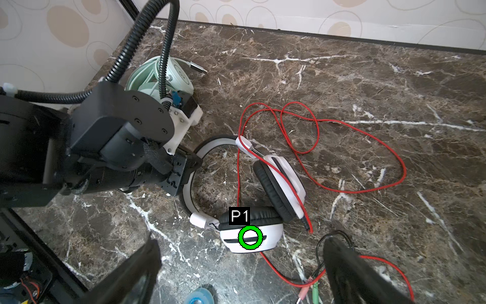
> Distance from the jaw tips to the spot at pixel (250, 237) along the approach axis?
Roughly 8.1 cm.
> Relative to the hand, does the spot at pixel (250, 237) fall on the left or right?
Right.
